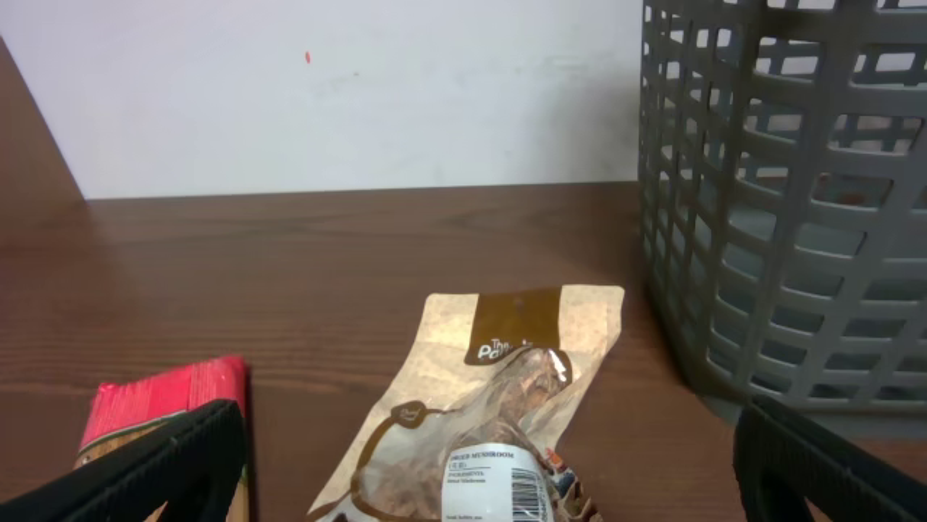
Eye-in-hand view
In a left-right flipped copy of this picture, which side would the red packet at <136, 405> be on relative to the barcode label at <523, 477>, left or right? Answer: Right.
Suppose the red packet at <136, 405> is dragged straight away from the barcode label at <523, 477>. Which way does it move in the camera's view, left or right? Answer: Left.
